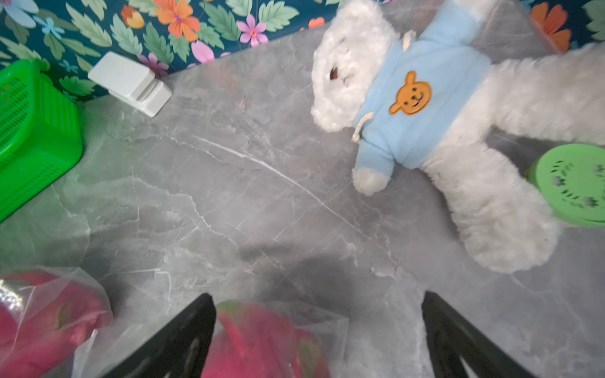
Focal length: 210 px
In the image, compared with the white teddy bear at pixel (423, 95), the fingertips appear lower.
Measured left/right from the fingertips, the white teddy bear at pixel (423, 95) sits 10 centimetres right.
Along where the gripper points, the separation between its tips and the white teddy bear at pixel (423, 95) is 15 centimetres.
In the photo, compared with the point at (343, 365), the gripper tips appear higher.
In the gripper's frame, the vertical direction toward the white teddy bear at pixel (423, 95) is up.
